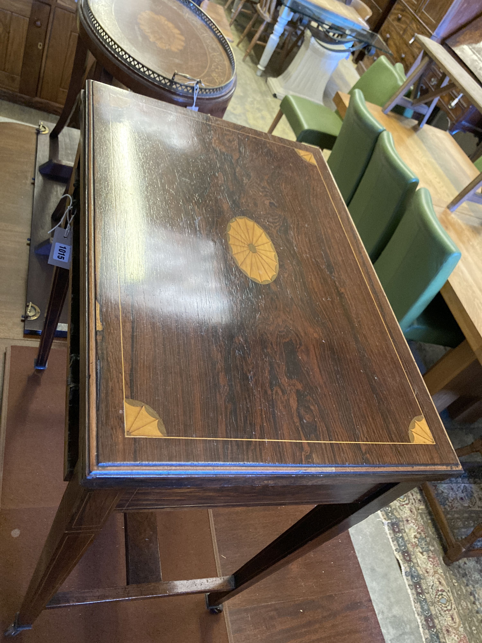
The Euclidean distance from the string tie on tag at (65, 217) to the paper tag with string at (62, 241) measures 0.044 m.
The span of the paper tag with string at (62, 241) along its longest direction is 0.101 m.
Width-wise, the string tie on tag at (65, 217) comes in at 0.015 m.
